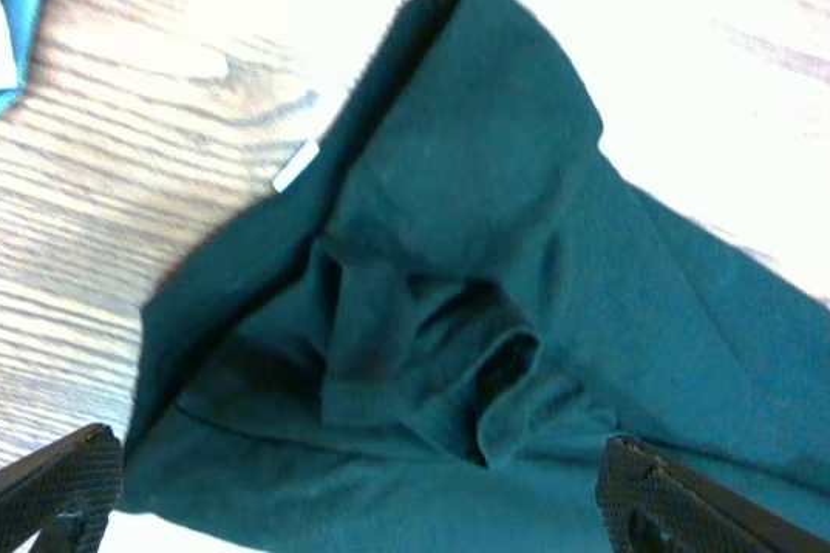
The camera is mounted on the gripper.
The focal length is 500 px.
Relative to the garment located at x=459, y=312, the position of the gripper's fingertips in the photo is lower.
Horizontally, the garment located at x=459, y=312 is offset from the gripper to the right.
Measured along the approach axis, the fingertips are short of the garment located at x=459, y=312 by 0.131 meters.
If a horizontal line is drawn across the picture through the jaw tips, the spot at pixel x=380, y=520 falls below it.
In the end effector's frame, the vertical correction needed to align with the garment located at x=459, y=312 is 0.046 meters down.
